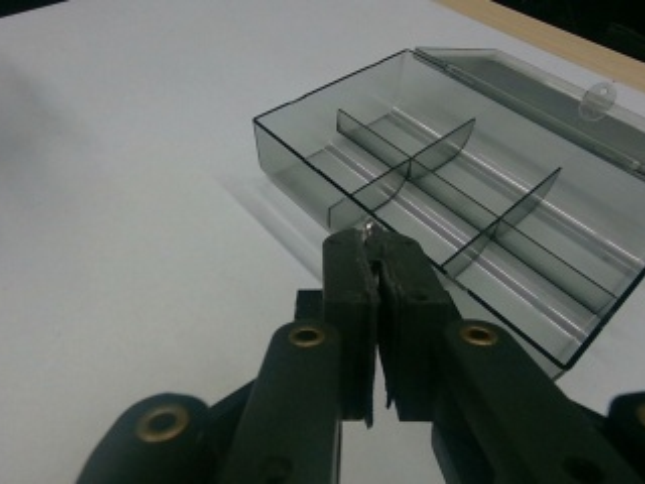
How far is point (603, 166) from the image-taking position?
226 millimetres

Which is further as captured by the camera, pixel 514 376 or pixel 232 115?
pixel 232 115

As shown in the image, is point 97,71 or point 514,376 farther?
point 97,71

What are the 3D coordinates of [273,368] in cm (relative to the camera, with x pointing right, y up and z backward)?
(-0.7, -1.8, -6.4)

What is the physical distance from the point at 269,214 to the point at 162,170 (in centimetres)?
7.7

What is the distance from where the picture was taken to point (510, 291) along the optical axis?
0.691 feet

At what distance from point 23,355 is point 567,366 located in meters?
0.218

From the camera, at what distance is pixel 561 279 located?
8.35 inches

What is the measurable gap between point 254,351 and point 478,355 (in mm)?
142

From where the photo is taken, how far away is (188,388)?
7.21 inches

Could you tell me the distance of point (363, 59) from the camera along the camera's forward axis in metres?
0.355

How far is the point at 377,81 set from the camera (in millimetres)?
277

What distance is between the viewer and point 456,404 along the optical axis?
6.6cm

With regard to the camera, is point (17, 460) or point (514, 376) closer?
point (514, 376)

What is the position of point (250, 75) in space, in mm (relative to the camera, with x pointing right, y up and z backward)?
(-55, 129, -339)

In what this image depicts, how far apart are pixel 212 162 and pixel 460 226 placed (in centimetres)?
15.4

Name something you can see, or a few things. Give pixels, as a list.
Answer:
- box (508, 192)

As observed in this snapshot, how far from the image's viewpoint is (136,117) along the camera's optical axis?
11.89 inches
